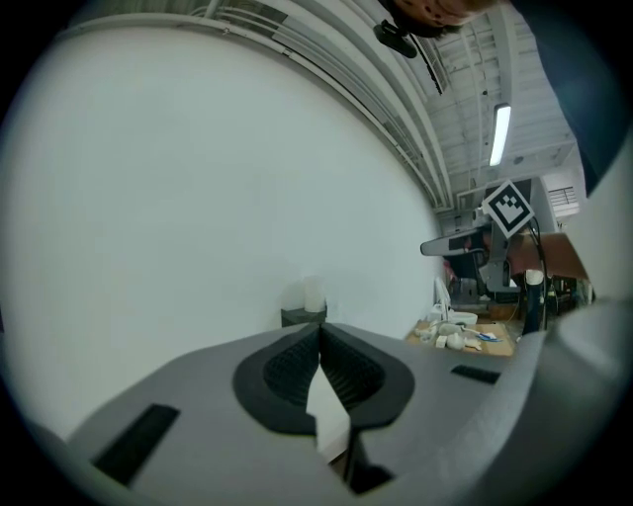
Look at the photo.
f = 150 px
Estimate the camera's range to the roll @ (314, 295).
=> 40.5 cm
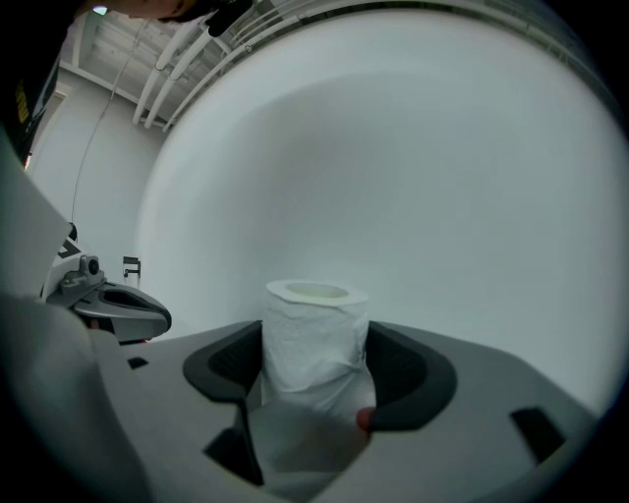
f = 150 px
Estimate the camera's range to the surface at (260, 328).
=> 7.5 cm
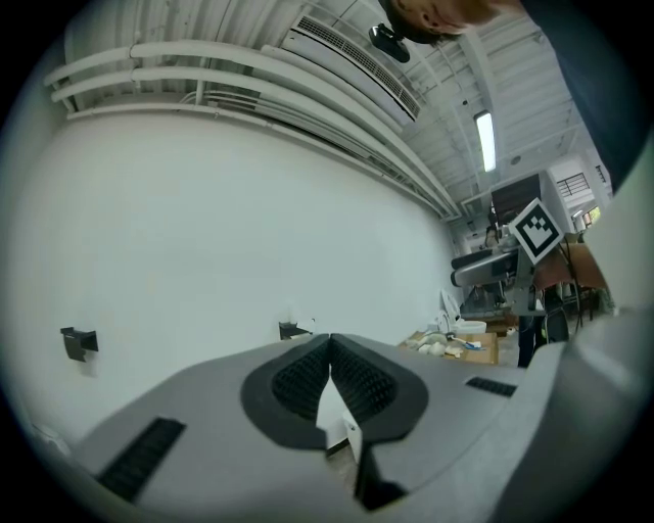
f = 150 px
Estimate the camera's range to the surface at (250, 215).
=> 76.1 cm
